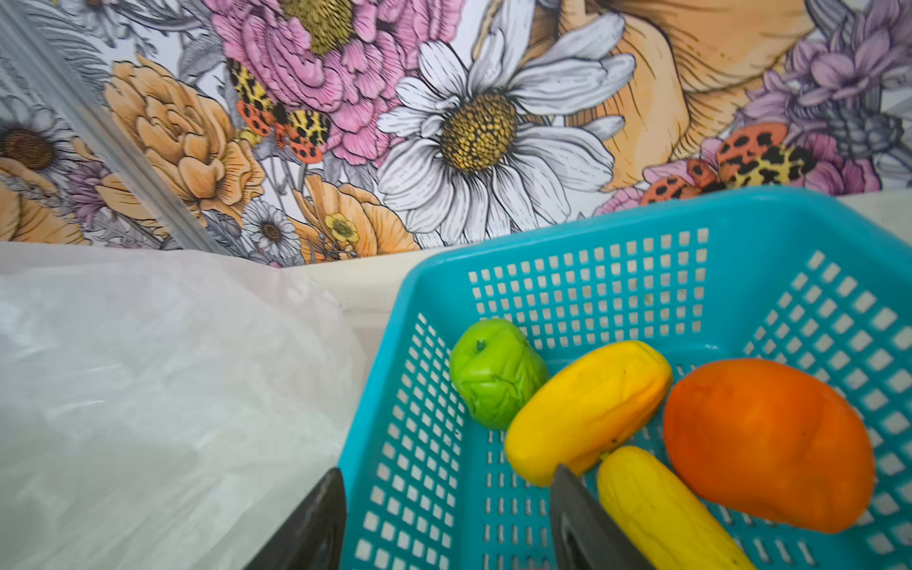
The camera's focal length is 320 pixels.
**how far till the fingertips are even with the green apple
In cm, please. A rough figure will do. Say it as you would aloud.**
Eleven centimetres

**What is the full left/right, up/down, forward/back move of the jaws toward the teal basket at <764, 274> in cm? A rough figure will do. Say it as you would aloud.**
Right: twenty centimetres; up: one centimetre; forward: twelve centimetres

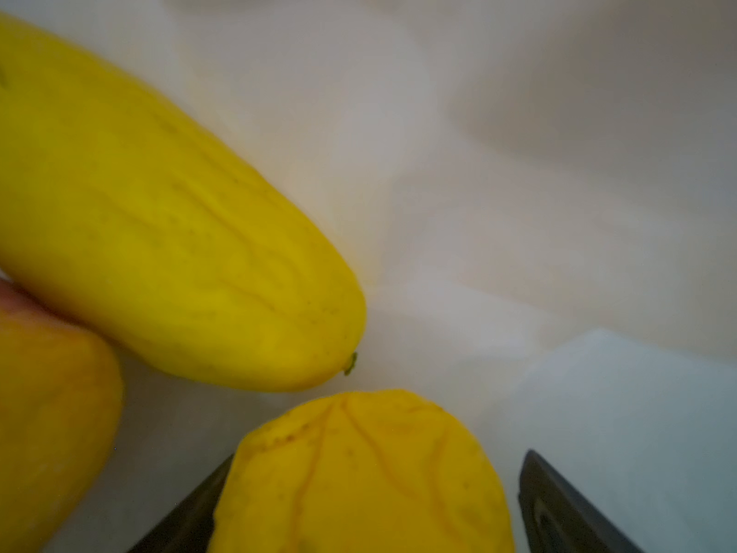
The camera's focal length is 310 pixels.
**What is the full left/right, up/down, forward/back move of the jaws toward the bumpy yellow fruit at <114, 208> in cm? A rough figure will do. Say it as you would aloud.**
Left: five centimetres; up: seven centimetres; back: zero centimetres

